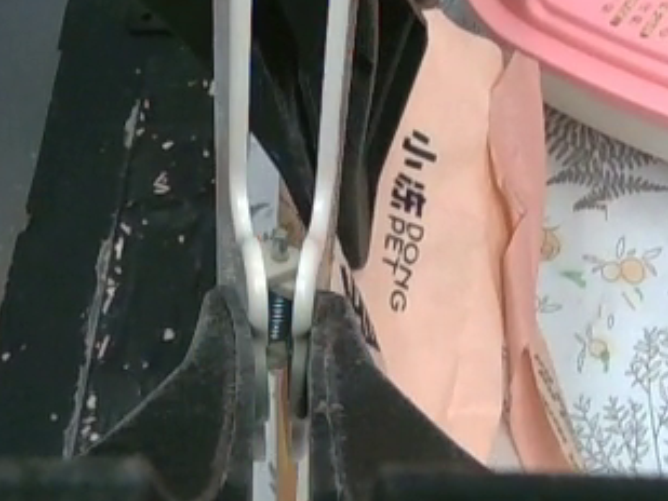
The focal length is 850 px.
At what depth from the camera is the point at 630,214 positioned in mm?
423

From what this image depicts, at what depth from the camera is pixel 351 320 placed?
13.1cm

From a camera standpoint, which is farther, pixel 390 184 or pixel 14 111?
pixel 14 111

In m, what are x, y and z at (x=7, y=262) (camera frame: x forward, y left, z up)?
(0.458, 0.179, -0.006)

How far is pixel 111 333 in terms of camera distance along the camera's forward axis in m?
0.435

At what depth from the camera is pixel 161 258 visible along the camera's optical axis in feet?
1.473

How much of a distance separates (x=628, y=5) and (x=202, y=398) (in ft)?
1.071

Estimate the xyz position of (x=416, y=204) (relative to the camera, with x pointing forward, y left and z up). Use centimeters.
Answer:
(30.0, -2.8, 1.7)

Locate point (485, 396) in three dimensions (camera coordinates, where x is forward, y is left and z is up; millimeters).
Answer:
(291, -51, -49)

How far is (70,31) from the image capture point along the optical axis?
51.9 cm

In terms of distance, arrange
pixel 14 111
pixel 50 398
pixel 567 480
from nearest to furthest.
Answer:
pixel 567 480 < pixel 50 398 < pixel 14 111

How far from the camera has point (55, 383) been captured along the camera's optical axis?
0.425m

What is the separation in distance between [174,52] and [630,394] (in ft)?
1.030

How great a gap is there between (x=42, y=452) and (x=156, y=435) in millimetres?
358

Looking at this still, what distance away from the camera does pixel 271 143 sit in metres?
0.234

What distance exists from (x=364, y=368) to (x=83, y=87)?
0.435 metres

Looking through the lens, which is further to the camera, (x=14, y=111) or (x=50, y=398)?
(x=14, y=111)

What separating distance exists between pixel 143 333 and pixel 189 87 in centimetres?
15.1

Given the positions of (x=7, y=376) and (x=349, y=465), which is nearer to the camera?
(x=349, y=465)

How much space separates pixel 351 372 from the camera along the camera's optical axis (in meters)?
0.106

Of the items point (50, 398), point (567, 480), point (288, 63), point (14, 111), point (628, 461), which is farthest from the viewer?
point (14, 111)

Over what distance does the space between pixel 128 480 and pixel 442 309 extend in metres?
0.261

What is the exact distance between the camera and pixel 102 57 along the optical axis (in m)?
0.506
